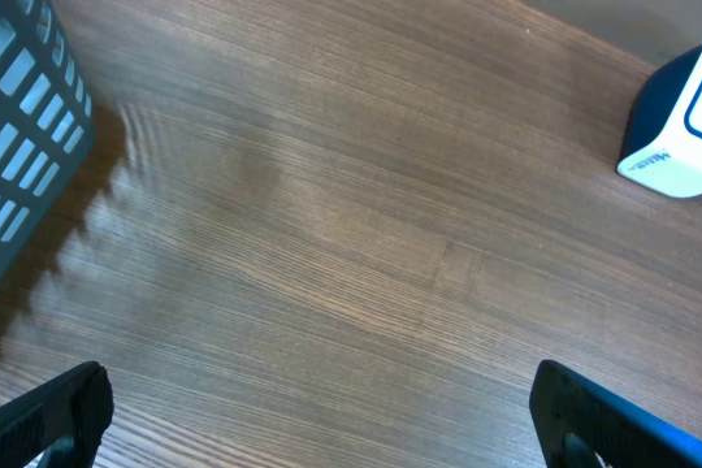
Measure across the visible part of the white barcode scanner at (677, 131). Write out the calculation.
True size: about 13.1 cm
Edge pixels: (677, 59), (677, 196)
Size in pixels = 196 - 59 = 137 px
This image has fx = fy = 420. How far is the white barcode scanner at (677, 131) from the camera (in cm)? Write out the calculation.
Distance from the camera = focal length * true size / size in pixels = 420 * 13.1 / 137 = 40.2 cm
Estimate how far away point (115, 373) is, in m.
0.321
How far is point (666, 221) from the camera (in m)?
0.425
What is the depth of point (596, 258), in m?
0.405
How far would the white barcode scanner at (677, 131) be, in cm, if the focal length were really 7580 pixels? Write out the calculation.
Distance from the camera = focal length * true size / size in pixels = 7580 * 13.1 / 137 = 724.8 cm
